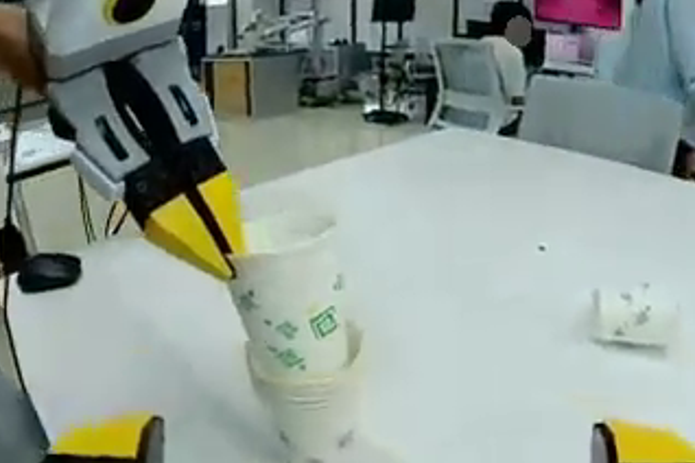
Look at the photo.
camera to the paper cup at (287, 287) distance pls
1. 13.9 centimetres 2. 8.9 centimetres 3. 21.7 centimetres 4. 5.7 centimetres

3

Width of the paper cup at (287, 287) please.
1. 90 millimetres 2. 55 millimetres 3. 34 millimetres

2

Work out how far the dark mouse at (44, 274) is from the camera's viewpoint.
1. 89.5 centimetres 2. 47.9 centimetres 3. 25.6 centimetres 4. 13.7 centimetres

2

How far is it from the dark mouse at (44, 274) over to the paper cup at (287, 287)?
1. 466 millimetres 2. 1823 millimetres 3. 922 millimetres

1

